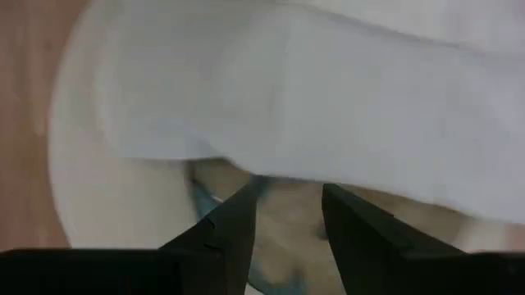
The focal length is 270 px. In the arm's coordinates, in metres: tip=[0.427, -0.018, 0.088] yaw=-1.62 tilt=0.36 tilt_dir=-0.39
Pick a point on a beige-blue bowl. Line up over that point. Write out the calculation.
Beige-blue bowl: at (286, 225)
Where the gripper would land: (265, 173)
Offset right in the image ≈ 0.016 m
Offset up in the image ≈ -0.038 m
Image right, in the arm's axes = (cos(yaw), sin(yaw)) = (cos(-1.62), sin(-1.62)) = (-0.049, -0.999)
Image up, in the arm's axes = (-sin(yaw), cos(yaw)) = (0.999, -0.049)
Move = offset right * image right + offset up * image up = 0.016 * (-0.049, -0.999) + (-0.038) * (0.999, -0.049) = (-0.039, -0.014) m
Goal = tip + move = (0.427, -0.018) + (-0.039, -0.014) = (0.388, -0.032) m
Length of the move = sqrt((-0.039)^2 + (-0.014)^2) = 0.041 m
Already lined up (within 0.02 m)? 0.041 >= 0.02, so no
